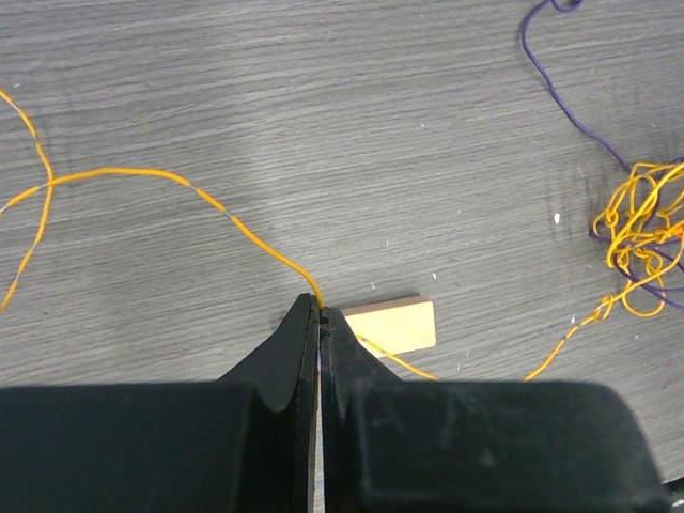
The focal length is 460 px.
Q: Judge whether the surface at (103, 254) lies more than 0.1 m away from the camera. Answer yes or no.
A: yes
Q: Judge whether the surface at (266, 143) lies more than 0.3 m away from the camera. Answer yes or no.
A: no
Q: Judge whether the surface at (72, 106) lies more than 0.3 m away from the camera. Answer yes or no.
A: no
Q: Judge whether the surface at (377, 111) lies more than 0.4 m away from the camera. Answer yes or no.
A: no
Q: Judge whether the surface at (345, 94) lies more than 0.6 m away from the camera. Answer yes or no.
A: no
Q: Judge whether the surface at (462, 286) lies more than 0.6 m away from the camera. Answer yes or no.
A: no
